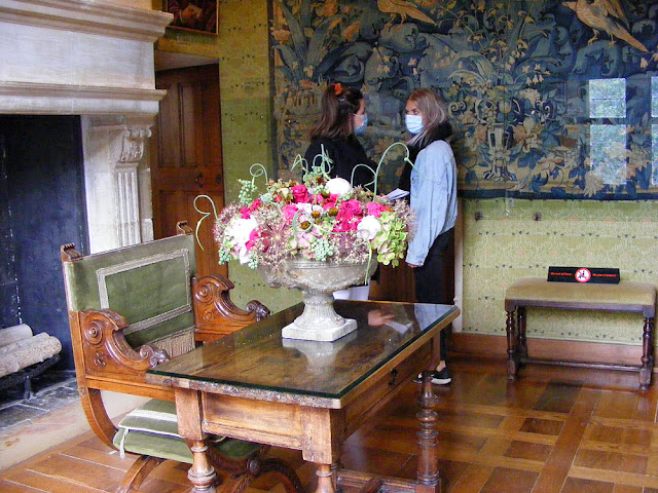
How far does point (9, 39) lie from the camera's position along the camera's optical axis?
3705 millimetres

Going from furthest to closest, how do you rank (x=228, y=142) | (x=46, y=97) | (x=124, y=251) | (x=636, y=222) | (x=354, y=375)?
(x=228, y=142) > (x=636, y=222) > (x=46, y=97) > (x=124, y=251) > (x=354, y=375)

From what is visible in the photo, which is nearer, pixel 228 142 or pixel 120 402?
pixel 120 402

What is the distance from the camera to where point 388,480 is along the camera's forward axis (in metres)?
3.23

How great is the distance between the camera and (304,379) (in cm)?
229

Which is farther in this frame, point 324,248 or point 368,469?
point 368,469

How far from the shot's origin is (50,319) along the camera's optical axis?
4.64 metres

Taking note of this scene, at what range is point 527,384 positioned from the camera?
4781mm

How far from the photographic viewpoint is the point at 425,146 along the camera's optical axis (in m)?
4.54

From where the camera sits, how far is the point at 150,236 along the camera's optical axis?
4809 mm

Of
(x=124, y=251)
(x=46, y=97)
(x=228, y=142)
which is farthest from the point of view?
(x=228, y=142)

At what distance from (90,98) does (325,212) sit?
81.2 inches

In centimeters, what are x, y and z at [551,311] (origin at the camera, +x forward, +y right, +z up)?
(523, 150, -44)

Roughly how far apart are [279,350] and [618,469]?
1.87 meters

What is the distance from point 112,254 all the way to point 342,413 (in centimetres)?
127

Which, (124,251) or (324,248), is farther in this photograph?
(124,251)

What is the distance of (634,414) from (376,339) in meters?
2.21

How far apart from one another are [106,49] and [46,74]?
0.45 m

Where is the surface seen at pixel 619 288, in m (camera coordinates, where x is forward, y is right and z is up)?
(4.80, 1.80, -0.26)

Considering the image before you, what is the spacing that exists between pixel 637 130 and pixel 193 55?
320 cm

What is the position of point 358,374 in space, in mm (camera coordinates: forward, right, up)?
(2320, 88, -384)

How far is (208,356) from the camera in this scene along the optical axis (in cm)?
256

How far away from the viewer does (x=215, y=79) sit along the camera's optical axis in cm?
638
